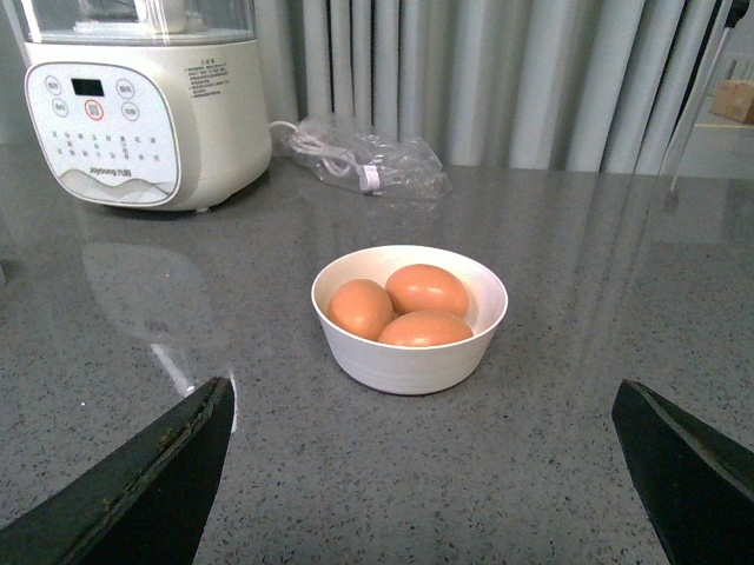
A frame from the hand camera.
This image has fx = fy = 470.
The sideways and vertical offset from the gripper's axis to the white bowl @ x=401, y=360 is 4 millimetres to the right and 84 millimetres down.
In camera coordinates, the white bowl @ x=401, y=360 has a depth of 242 millimetres.
